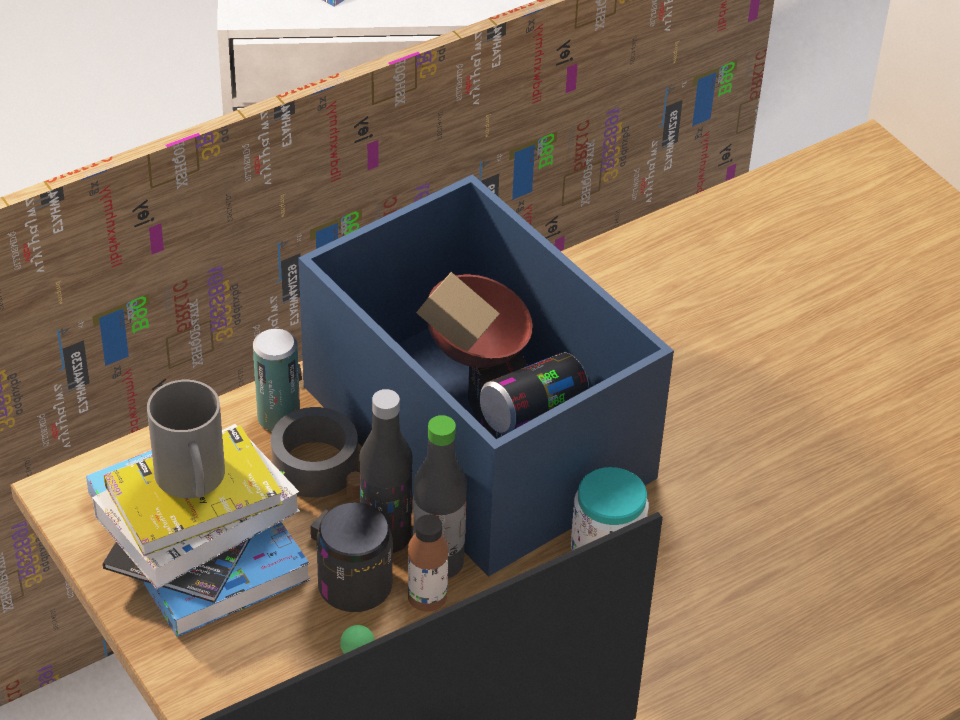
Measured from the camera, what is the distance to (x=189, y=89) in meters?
4.423

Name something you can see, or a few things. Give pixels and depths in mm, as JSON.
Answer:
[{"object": "book", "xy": [198, 515], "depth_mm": 2522}]

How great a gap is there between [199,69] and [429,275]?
5.884 feet

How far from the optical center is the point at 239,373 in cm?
319.6

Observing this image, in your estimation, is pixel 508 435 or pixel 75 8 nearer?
pixel 508 435

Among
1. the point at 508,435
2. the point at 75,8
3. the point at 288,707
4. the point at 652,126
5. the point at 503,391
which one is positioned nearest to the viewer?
the point at 288,707

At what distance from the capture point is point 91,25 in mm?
4560

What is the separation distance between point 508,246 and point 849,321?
1.597 ft

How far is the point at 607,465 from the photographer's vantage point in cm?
261.6

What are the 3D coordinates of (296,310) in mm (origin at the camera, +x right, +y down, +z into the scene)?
(-261, -71, 3180)

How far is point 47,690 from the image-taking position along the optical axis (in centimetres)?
339.2

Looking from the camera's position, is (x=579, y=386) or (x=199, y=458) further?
(x=579, y=386)

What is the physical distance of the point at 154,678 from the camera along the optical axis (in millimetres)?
2480

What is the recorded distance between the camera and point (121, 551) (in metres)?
2.553

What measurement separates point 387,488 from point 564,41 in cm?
87.8

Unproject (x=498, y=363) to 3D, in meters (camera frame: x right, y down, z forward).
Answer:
(0.022, 0.004, 2.689)

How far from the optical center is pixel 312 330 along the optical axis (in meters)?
2.705

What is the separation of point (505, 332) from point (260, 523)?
40.5cm
